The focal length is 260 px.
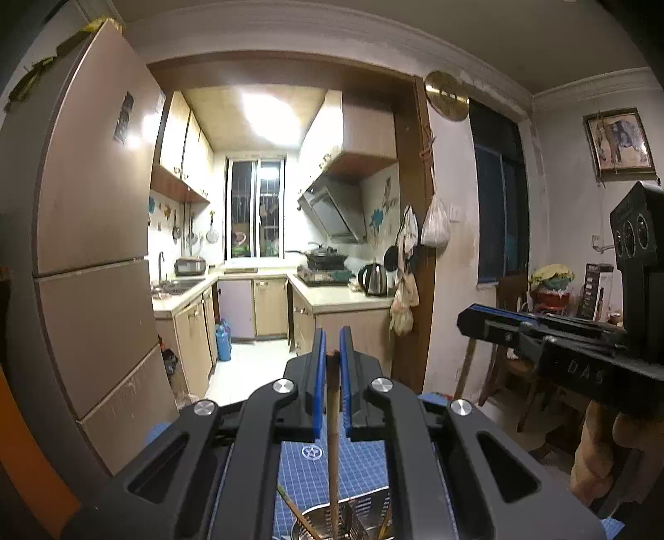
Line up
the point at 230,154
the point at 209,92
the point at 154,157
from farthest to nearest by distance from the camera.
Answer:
the point at 230,154
the point at 209,92
the point at 154,157

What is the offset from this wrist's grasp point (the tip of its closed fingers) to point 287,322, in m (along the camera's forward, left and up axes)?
(2.695, 0.516, -0.512)

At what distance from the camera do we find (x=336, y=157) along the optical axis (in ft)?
4.805

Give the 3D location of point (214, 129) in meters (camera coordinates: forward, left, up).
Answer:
(2.118, 1.226, 1.494)

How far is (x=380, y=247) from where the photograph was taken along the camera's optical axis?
5.912 feet

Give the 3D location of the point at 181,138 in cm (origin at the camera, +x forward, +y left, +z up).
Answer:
(149.9, 116.8, 104.5)

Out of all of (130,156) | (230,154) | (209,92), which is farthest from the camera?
(230,154)

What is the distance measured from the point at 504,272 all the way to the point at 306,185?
195.7 cm

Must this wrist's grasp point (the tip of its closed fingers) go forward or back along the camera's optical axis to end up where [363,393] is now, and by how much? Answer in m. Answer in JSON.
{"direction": "back", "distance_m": 0.056}

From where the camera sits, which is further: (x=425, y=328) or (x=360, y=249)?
(x=360, y=249)

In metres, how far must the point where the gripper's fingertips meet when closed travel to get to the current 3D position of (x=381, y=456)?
0.442

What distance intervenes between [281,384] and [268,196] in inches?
133.26

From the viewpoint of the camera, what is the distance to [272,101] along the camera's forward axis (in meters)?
1.733

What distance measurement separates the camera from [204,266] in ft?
8.656

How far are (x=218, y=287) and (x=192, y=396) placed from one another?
150.5 centimetres

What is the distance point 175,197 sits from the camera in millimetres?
2250

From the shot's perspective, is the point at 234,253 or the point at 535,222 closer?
the point at 535,222

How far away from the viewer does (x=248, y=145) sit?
8.877 feet

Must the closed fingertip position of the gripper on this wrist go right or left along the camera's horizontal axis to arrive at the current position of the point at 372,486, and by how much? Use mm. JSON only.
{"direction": "right", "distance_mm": 70}

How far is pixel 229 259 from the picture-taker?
3.113 meters

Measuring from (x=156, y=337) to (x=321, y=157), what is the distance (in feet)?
5.172

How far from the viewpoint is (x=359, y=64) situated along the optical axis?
1001mm

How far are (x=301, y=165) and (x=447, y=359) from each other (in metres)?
2.500

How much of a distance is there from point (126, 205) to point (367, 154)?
4.176 ft

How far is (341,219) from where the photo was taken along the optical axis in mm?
2140

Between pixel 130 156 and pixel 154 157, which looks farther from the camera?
pixel 154 157

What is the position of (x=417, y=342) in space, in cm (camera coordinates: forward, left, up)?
(134.0, -46.8, -37.7)
